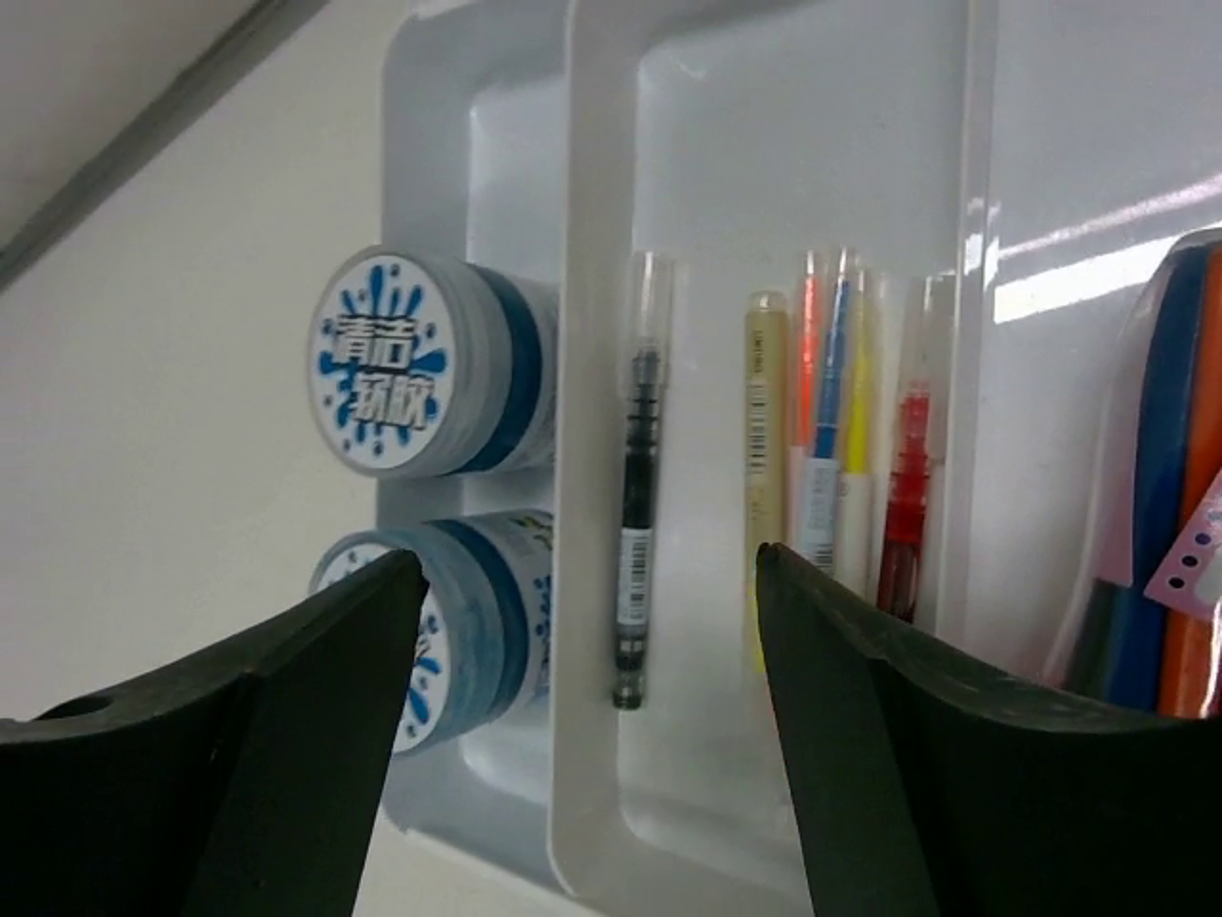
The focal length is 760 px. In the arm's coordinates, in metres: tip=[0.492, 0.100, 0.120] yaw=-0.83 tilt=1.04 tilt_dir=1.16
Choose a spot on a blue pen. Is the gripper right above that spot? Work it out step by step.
Blue pen: pixel (821, 478)
Where the gripper would land: (760, 536)
Offset right in the picture ≈ 0.020 m
Offset up in the picture ≈ 0.016 m
Picture right, in the arm's axes = (cos(yaw), sin(yaw)) = (cos(-0.83), sin(-0.83)) = (0.675, -0.738)
Picture up, in the arm's axes = (-sin(yaw), cos(yaw)) = (0.738, 0.675)
Move = offset right · picture right + offset up · picture up = 0.020 · (0.675, -0.738) + 0.016 · (0.738, 0.675) = (0.025, -0.004) m
Goal = tip + move = (0.492, 0.100) + (0.025, -0.004) = (0.517, 0.096) m
Length of the move = √(0.025² + (-0.004)²) = 0.025 m
Lined up (within 0.02 m)? 0.025 ≥ 0.02, so no
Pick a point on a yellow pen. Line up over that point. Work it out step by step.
Yellow pen: pixel (854, 501)
Where the gripper would land: (760, 536)
Offset right in the picture ≈ 0.028 m
Offset up in the picture ≈ 0.010 m
Picture right, in the arm's axes = (cos(yaw), sin(yaw)) = (cos(-0.83), sin(-0.83)) = (0.675, -0.738)
Picture up, in the arm's axes = (-sin(yaw), cos(yaw)) = (0.738, 0.675)
Move = offset right · picture right + offset up · picture up = 0.028 · (0.675, -0.738) + 0.010 · (0.738, 0.675) = (0.026, -0.014) m
Goal = tip + move = (0.492, 0.100) + (0.026, -0.014) = (0.518, 0.086) m
Length of the move = √(0.026² + (-0.014)²) = 0.030 m
Lined up before the move (within 0.02 m)? 0.030 ≥ 0.02, so no
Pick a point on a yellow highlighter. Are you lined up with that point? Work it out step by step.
Yellow highlighter: pixel (766, 306)
Where the gripper would land: (760, 536)
Offset right in the picture ≈ 0.005 m
Offset up in the picture ≈ 0.065 m
Picture right, in the arm's axes = (cos(yaw), sin(yaw)) = (cos(-0.83), sin(-0.83)) = (0.675, -0.738)
Picture up, in the arm's axes = (-sin(yaw), cos(yaw)) = (0.738, 0.675)
Move = offset right · picture right + offset up · picture up = 0.005 · (0.675, -0.738) + 0.065 · (0.738, 0.675) = (0.051, 0.040) m
Goal = tip + move = (0.492, 0.100) + (0.051, 0.040) = (0.543, 0.140) m
Length of the move = √(0.051² + 0.040²) = 0.065 m
Lined up (within 0.02 m)? 0.065 ≥ 0.02, so no
